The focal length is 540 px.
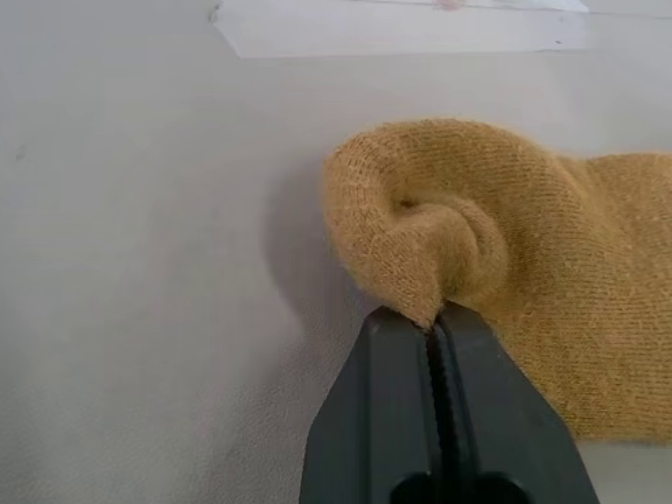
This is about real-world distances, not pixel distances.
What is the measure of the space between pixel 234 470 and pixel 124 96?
9.2 centimetres

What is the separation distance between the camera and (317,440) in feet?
0.22

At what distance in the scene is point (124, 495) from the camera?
0.07 m

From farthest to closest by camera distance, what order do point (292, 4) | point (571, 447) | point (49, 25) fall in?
point (292, 4)
point (49, 25)
point (571, 447)

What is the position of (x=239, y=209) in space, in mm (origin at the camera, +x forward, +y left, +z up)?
(112, 20, 9)

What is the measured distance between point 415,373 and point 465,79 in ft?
0.43

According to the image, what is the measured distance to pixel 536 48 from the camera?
0.681ft

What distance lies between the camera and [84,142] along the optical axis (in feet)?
0.38

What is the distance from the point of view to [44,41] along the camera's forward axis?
13.5 centimetres

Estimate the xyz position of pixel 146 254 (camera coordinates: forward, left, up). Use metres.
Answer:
(0.102, 0.035, -0.001)

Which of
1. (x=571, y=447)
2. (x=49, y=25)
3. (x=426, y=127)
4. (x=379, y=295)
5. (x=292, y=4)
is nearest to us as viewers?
(x=571, y=447)

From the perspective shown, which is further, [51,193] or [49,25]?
[49,25]

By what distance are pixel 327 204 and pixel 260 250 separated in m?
0.02

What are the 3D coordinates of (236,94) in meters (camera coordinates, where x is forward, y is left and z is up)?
(0.139, 0.025, 0.040)

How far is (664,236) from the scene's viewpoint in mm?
119

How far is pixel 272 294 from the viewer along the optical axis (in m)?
0.10

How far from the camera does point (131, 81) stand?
0.438ft

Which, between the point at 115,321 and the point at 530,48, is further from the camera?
the point at 530,48

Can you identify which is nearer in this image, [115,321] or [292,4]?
[115,321]

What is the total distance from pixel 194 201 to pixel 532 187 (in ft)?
0.23

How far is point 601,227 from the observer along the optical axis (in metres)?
0.11

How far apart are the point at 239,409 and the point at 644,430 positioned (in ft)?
0.24
